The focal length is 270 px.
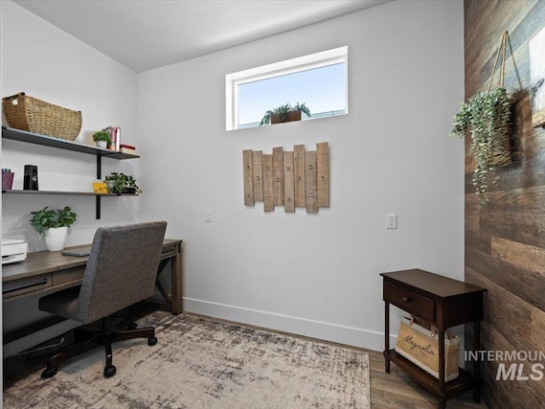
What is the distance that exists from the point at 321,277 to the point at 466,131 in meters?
1.45

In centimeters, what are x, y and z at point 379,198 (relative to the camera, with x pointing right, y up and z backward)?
(82, 4, -208)

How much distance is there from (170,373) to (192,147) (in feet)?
6.55

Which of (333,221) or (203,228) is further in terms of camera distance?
(203,228)

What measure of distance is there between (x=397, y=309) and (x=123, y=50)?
11.2 feet

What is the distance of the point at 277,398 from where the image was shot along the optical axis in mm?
1585

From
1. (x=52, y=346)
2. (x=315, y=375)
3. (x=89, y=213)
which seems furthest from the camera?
(x=89, y=213)

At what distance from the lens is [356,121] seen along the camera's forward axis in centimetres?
215

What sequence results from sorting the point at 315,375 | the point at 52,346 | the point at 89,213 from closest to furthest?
the point at 315,375, the point at 52,346, the point at 89,213

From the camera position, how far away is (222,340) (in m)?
2.26

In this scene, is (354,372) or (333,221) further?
(333,221)

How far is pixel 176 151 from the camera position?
2.92m

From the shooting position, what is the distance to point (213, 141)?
273cm

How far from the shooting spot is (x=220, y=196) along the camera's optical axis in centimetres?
270

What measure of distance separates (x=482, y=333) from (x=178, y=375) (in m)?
1.88

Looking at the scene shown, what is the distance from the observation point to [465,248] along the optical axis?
181 cm

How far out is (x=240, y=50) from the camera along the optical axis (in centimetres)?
260

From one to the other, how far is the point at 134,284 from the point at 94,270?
1.15ft

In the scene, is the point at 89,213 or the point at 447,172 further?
the point at 89,213

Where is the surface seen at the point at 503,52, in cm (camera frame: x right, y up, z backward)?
(111, 73, -129)

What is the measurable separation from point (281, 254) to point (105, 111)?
90.2 inches

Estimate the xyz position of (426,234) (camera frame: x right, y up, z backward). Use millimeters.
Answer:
(1108, -213, -1938)

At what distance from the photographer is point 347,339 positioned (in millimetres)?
2174
